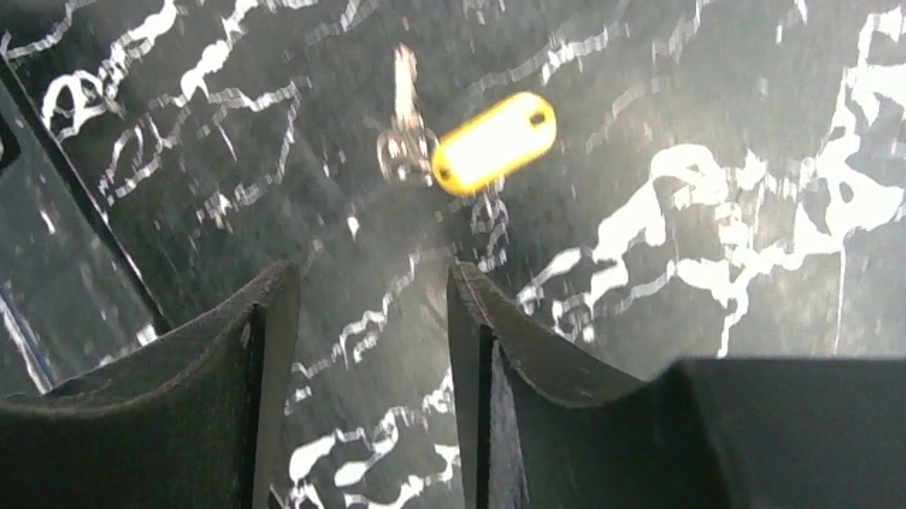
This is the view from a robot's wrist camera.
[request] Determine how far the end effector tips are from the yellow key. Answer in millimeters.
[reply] 97
